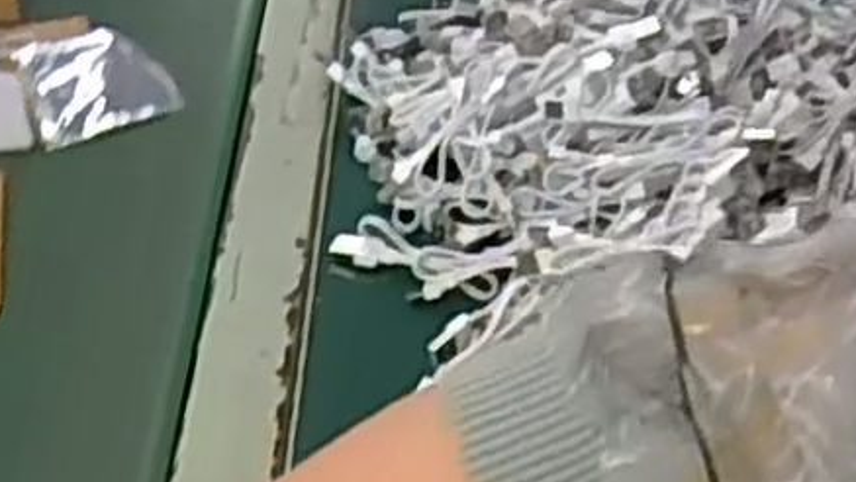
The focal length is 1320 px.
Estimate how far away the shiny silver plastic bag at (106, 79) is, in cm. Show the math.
Opposite edges: (32, 124), (174, 78)
True size ≈ 7.5 cm
Size in the image = sqrt((174 - 32)^2 + (124 - 78)^2) = 149 px
Depth = focal length * true size / size in the image = 1320 * 7.5 / 149 = 66.4 cm
